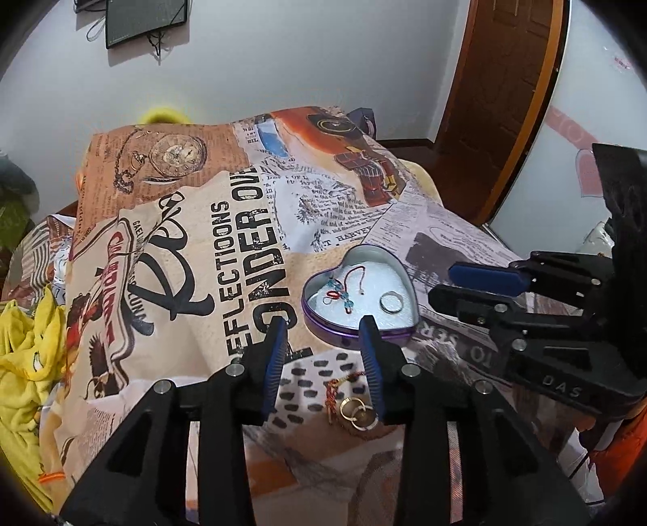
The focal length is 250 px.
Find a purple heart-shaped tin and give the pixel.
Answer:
(398, 338)

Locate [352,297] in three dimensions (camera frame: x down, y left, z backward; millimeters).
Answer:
(33, -25, -218)

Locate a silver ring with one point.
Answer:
[391, 303]

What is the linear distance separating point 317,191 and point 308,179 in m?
0.03

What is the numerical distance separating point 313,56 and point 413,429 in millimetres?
1542

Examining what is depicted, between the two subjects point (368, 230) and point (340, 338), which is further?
point (368, 230)

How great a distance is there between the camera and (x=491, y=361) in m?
0.18

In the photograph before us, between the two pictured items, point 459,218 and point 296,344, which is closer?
point 296,344

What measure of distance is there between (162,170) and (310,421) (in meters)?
0.48

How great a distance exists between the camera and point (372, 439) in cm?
15.1

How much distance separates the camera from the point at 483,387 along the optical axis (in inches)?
2.46

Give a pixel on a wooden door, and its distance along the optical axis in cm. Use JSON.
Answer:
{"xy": [502, 101], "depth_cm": 114.5}

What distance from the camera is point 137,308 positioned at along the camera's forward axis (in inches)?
7.19

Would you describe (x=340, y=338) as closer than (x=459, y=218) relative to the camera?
Yes

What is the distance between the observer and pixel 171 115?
3.041 ft

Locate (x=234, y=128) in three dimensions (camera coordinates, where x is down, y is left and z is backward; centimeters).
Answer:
(-39.4, 26.6, -62.8)

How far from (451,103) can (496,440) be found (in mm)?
2252

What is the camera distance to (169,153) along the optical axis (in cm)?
41.1

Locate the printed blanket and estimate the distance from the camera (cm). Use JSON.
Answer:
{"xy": [227, 243], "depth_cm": 26.2}

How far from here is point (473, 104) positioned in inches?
54.16

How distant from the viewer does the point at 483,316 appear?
10.9 centimetres
